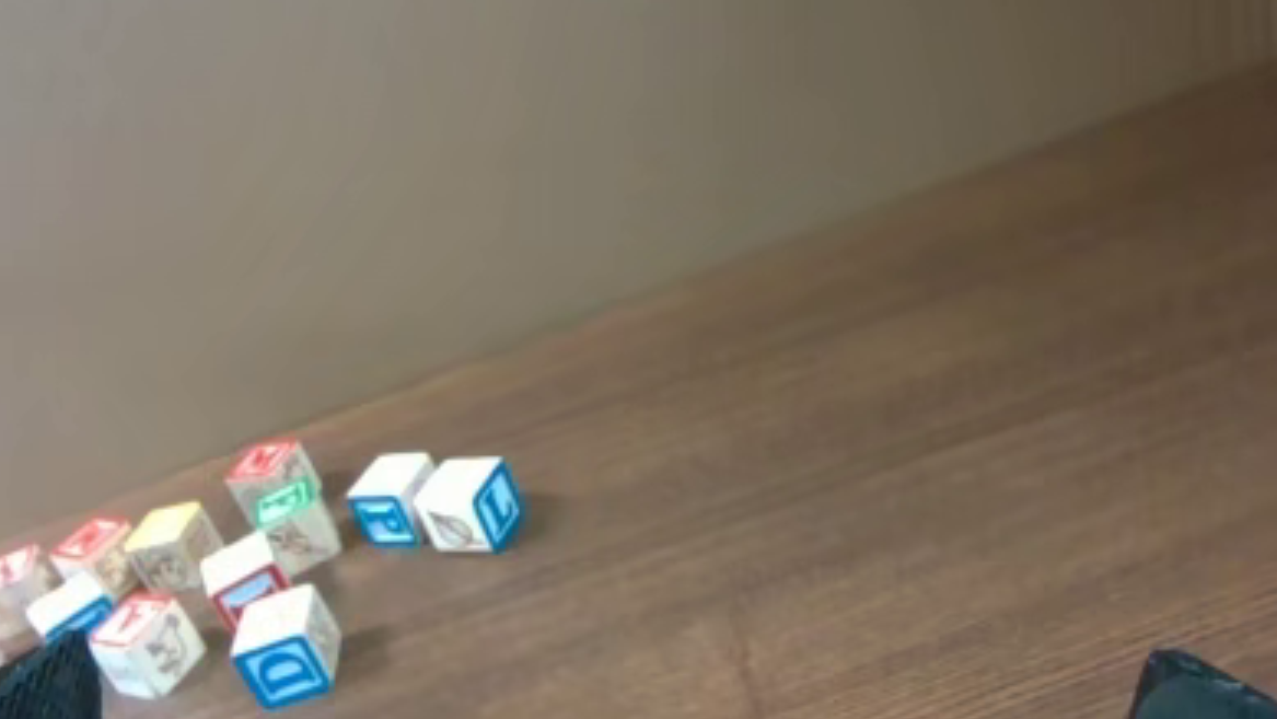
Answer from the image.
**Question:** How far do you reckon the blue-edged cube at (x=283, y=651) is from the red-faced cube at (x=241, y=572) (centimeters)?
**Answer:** 6.1

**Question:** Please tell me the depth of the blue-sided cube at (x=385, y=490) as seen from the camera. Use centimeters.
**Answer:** 47.6

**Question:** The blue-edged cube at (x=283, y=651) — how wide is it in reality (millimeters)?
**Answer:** 38

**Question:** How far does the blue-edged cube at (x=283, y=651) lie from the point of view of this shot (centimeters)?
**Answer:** 40.2

